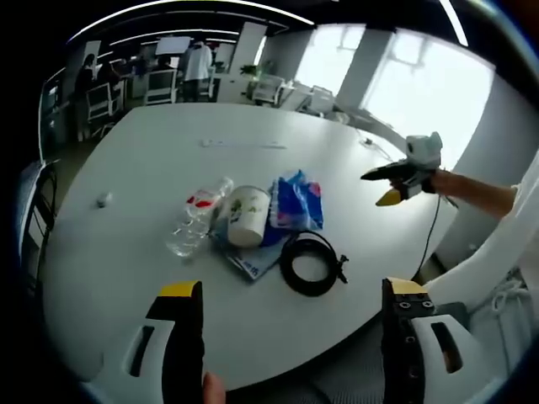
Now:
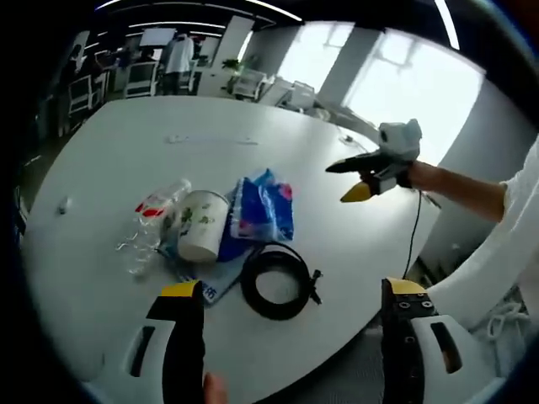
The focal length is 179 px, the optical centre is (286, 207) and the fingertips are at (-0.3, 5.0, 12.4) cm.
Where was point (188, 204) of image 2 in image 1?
[236, 196]
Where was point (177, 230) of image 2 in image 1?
[226, 219]
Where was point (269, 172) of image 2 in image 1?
[301, 173]
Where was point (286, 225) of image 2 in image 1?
[317, 217]
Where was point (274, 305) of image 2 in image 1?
[308, 282]
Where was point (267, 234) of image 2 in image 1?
[301, 224]
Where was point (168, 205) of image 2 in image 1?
[217, 198]
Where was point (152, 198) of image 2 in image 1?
[201, 192]
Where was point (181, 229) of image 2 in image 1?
[231, 217]
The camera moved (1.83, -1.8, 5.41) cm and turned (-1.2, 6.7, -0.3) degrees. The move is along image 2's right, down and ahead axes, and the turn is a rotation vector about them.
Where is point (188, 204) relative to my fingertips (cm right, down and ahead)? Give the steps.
In image 1: (236, 196)
Lens distortion: too large to triangulate
Depth ≈ 21.2 cm
Right of the camera ≈ -13.1 cm
Down from the camera ≈ -0.4 cm
Offset = (right, down, depth) − fingertips = (-13.1, -0.4, 21.2) − (-0.3, 5.0, 12.4) = (-12.8, -5.4, 8.8) cm
Would closing now pinch that exact spot? no
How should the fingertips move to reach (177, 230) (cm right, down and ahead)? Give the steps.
In image 1: (226, 219)
Lens distortion: too large to triangulate
Depth ≈ 22.7 cm
Right of the camera ≈ -16.2 cm
Down from the camera ≈ 3.4 cm
Offset = (right, down, depth) − fingertips = (-16.2, 3.4, 22.7) − (-0.3, 5.0, 12.4) = (-15.9, -1.6, 10.3) cm
Would closing now pinch that exact spot? no
